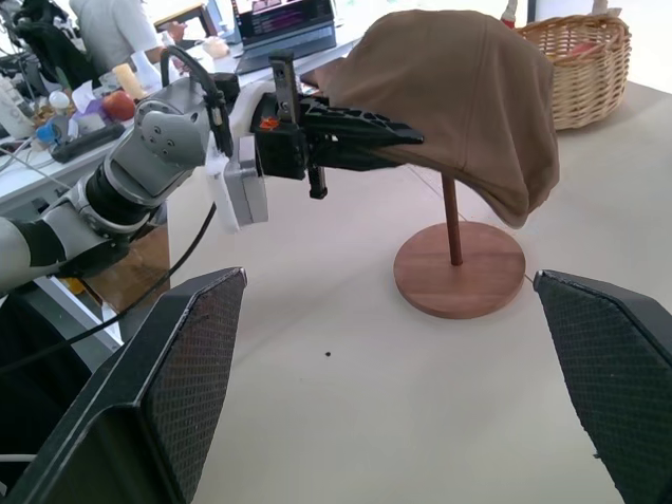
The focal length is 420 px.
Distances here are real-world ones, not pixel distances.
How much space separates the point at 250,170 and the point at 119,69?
1.19 meters

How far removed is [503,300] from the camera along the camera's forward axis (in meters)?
0.41

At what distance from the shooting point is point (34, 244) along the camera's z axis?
35.8cm

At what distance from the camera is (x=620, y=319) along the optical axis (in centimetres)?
7.3

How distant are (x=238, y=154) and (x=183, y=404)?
0.24 metres

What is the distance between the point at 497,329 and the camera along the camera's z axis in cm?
39.9

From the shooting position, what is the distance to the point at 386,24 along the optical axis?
0.32 metres

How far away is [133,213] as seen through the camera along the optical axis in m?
0.38

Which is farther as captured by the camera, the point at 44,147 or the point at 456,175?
the point at 44,147

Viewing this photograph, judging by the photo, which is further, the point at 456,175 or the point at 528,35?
the point at 528,35

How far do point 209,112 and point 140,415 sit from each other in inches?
10.32

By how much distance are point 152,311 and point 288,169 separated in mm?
247

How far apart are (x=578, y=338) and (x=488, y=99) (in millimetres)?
258

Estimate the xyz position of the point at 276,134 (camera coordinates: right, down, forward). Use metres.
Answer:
(-0.042, -0.082, 0.290)

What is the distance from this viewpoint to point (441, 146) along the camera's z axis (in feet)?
1.01

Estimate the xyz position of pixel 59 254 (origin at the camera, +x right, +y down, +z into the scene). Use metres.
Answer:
(-0.253, 0.002, 0.376)

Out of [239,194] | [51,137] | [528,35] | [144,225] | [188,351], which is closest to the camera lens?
[188,351]

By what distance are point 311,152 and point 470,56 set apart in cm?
13.4

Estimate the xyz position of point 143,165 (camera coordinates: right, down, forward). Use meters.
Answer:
(-0.166, -0.075, 0.356)

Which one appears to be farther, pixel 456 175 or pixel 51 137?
pixel 51 137

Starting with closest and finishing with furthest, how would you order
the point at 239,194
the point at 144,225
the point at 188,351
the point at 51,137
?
the point at 188,351, the point at 239,194, the point at 144,225, the point at 51,137

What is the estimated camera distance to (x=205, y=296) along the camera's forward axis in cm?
8.0

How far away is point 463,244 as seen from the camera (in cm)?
47.7
